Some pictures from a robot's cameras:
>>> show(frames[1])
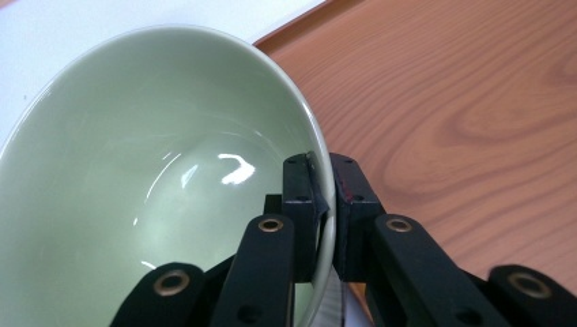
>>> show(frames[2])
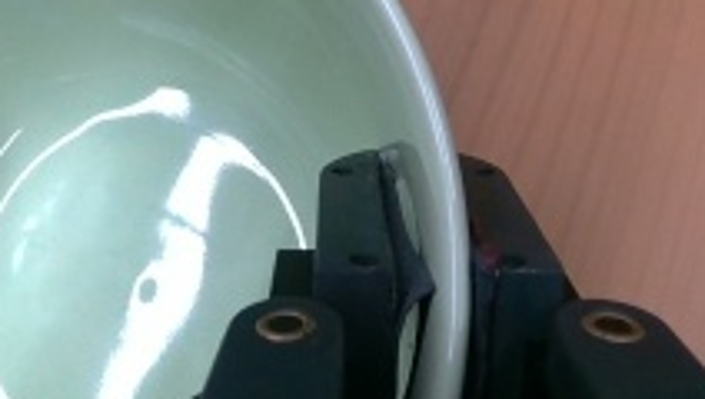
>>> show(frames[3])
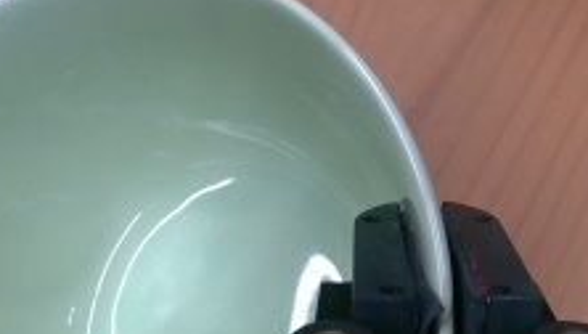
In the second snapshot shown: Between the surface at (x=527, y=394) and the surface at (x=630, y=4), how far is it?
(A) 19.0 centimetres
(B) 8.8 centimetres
B
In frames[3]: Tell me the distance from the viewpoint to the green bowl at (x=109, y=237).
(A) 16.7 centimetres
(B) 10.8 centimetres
A
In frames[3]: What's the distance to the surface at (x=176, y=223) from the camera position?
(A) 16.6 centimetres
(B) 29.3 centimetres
A
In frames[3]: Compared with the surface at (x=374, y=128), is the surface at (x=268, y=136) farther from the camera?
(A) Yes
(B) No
A
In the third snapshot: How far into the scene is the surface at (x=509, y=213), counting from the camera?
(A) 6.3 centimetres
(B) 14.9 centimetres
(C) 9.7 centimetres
B
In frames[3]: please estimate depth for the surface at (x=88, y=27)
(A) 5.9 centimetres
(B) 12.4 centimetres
B
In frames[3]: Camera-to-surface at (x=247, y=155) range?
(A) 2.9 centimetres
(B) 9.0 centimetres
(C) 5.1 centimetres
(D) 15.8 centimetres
D
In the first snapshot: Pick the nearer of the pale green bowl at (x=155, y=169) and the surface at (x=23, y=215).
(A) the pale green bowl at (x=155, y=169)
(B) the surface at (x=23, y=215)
B
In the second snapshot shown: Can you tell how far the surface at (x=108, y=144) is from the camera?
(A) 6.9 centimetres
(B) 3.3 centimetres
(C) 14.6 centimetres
C
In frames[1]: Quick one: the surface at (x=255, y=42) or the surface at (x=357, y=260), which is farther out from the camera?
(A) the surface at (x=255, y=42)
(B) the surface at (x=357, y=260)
A
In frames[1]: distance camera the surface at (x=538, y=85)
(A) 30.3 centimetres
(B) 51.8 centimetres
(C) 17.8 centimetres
C
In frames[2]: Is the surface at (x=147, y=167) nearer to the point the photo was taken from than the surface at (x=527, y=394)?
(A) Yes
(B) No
B
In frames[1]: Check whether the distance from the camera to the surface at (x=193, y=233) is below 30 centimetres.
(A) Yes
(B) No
A
